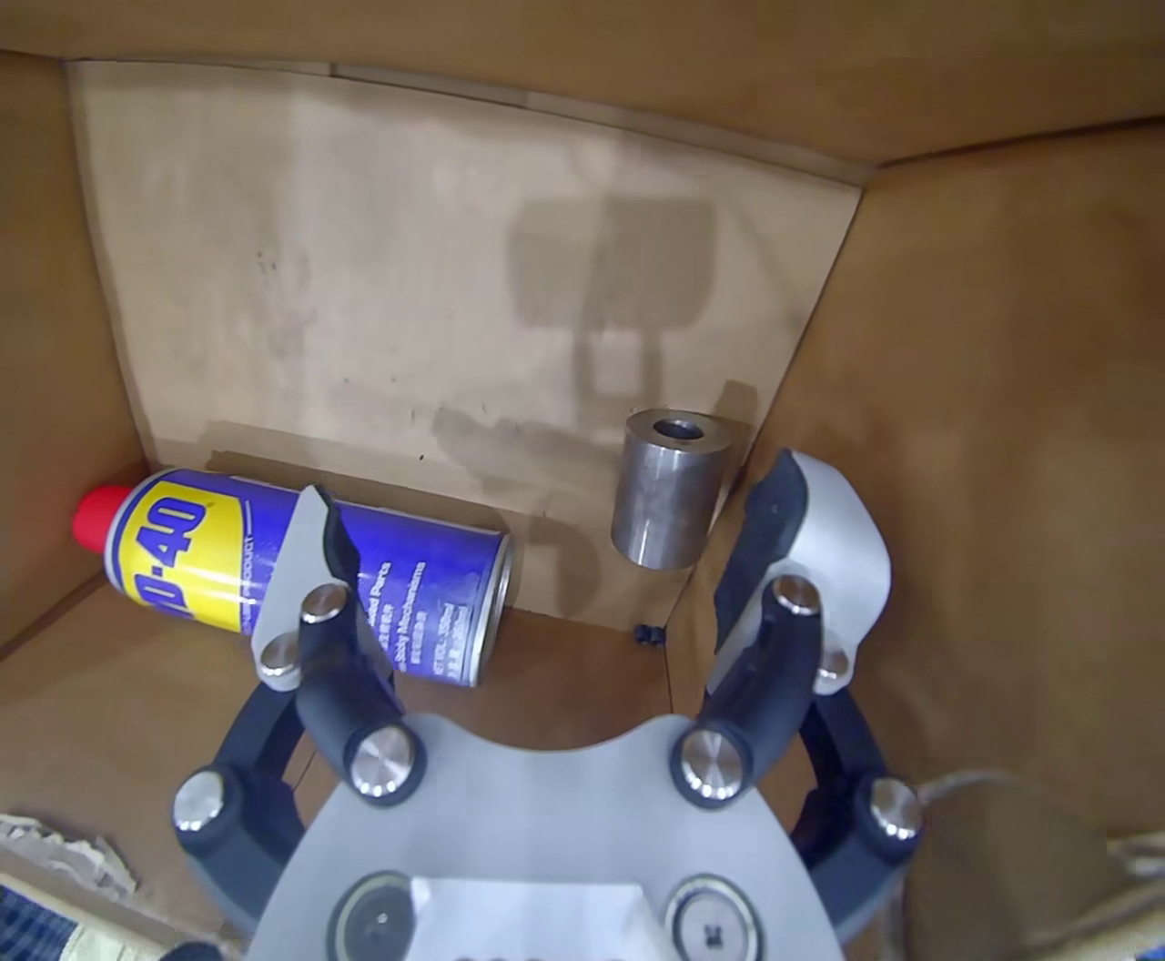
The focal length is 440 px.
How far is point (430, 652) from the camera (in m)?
0.161
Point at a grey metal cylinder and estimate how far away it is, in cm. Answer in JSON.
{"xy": [671, 487], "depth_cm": 15.1}
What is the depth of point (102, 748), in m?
0.140
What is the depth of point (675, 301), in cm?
15.5
